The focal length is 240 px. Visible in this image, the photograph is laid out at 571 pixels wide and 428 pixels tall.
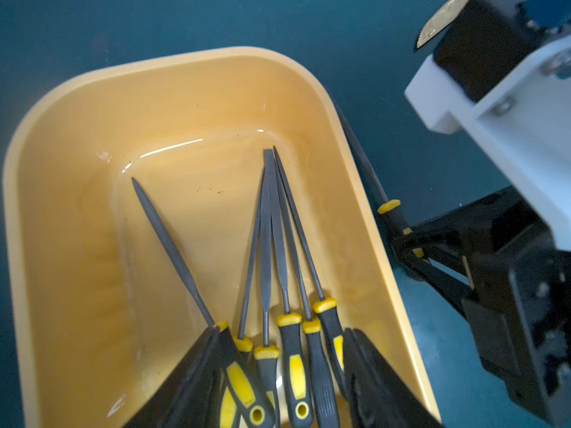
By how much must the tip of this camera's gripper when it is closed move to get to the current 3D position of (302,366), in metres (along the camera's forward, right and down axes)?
(0.057, 0.011, 0.042)

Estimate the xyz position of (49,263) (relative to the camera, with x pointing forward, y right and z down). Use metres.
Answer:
(0.114, -0.112, 0.022)

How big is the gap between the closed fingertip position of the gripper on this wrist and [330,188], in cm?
8.8

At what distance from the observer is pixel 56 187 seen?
12.7cm

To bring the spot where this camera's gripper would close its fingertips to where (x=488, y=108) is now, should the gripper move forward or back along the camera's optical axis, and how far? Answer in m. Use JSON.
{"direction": "back", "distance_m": 0.022}

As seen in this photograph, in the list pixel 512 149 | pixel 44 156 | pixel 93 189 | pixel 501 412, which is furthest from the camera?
pixel 501 412

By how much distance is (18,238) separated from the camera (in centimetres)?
10.3

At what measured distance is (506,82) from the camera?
6.7 centimetres

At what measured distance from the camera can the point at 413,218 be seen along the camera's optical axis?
0.199 meters

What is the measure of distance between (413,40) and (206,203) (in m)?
0.247

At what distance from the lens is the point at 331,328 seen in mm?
160

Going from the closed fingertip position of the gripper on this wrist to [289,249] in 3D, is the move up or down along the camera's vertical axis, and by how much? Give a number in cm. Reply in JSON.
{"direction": "up", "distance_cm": 2.4}

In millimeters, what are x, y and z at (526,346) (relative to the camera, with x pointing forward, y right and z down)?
(88, 88, 45)

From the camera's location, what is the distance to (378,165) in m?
0.205

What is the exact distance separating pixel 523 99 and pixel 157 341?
210 millimetres

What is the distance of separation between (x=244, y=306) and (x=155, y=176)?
4.33 inches

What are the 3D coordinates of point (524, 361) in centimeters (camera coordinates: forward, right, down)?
(9.1, 9.0, 5.2)

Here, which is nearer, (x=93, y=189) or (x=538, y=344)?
(x=538, y=344)

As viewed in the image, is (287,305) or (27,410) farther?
(287,305)

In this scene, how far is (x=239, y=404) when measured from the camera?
0.470ft

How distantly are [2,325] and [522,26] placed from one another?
0.279m

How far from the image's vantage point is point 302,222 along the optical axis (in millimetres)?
183

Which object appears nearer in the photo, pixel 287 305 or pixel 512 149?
pixel 512 149

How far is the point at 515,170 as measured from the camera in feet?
0.243

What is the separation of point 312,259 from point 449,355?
125mm

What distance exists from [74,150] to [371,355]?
0.178 m

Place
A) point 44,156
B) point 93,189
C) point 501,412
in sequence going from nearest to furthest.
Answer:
point 44,156, point 93,189, point 501,412
